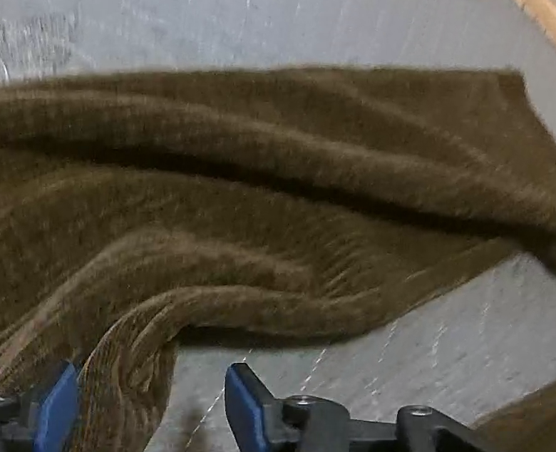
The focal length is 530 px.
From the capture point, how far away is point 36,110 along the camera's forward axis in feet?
0.622

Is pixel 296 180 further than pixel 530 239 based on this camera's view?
No

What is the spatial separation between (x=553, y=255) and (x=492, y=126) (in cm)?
13.2

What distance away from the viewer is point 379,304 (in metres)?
0.277

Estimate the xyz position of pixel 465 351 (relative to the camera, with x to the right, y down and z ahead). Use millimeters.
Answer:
(117, 73, 308)

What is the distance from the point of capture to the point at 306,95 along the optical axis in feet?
1.054

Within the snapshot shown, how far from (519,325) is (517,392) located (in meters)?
0.053

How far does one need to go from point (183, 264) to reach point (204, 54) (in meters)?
0.193

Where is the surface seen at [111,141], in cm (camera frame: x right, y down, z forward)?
(-6.7, -3.5, 21.2)

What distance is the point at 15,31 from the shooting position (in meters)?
0.286

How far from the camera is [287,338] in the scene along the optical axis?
0.240 metres

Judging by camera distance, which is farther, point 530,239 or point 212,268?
point 530,239

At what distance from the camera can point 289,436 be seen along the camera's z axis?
0.101 meters

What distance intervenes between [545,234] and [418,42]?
0.802 ft

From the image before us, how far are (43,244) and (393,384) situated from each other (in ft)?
0.602

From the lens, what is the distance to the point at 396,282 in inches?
11.56

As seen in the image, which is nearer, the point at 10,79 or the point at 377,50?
the point at 10,79

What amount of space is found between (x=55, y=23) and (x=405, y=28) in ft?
1.227

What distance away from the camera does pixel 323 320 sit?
244mm

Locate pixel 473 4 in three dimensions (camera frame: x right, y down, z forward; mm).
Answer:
(312, -333, 735)

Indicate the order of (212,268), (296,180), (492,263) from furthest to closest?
(492,263) → (296,180) → (212,268)

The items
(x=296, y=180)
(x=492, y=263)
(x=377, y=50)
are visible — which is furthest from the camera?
(x=377, y=50)

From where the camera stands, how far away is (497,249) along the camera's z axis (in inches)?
14.50
